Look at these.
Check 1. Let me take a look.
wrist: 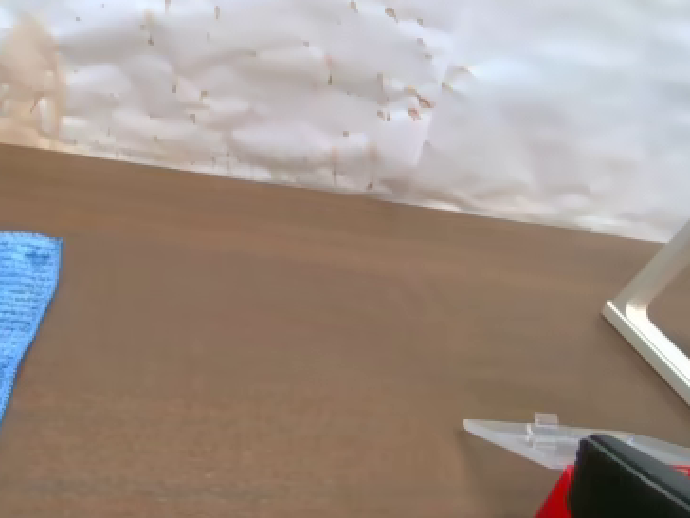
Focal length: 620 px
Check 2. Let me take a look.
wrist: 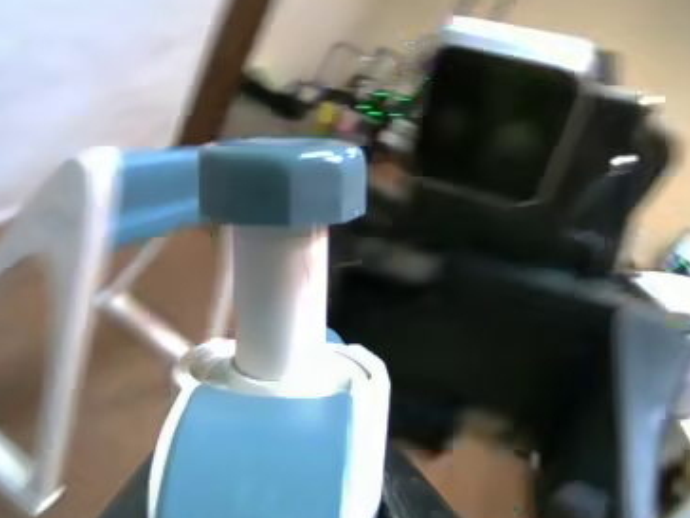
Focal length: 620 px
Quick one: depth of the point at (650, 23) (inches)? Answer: 137.8 inches.
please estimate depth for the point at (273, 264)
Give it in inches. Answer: 3.0 inches.
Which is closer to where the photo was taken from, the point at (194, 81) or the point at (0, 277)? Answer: The point at (0, 277).
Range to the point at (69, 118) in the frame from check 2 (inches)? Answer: 30.9 inches.
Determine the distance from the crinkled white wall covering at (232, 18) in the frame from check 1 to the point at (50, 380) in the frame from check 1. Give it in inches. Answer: 14.6 inches.
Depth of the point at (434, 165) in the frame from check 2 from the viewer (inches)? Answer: 7.7 inches.
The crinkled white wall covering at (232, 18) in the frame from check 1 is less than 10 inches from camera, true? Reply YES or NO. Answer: NO.
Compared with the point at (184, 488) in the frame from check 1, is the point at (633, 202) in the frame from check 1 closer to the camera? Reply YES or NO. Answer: NO.
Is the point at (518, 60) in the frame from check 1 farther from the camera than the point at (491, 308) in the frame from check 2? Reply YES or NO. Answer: YES.
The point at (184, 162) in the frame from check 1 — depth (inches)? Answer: 23.6 inches.
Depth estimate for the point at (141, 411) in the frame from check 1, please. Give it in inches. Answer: 12.6 inches.
